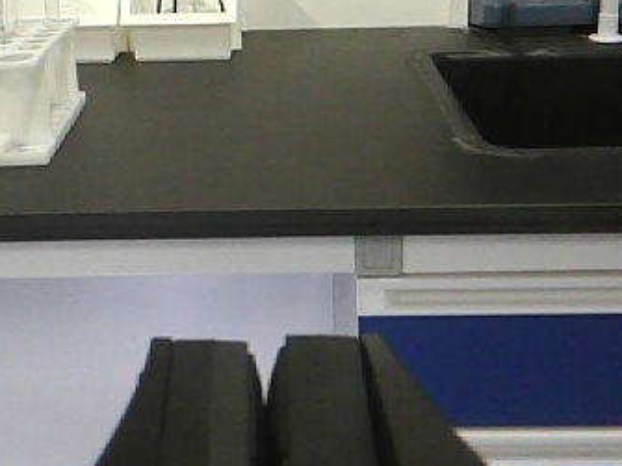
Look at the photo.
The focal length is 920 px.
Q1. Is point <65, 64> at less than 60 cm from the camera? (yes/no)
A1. no

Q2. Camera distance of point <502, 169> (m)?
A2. 0.801 m

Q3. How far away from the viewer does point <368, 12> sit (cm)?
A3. 141.7 cm

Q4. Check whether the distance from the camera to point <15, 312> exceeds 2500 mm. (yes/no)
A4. no

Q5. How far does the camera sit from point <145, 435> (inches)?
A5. 3.8 in

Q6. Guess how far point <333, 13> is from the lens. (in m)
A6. 1.418 m

